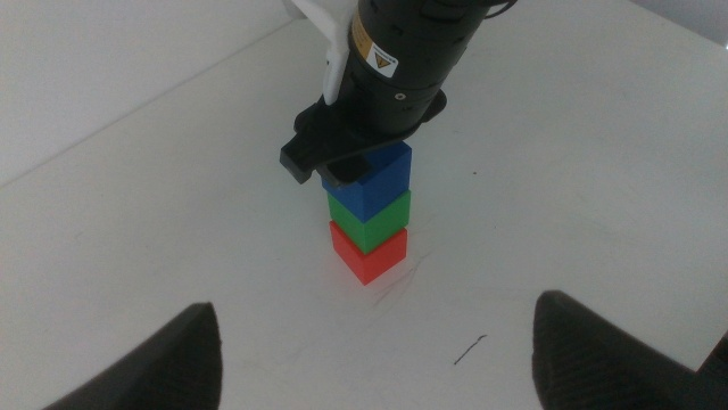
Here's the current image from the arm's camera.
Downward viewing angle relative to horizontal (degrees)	54 deg
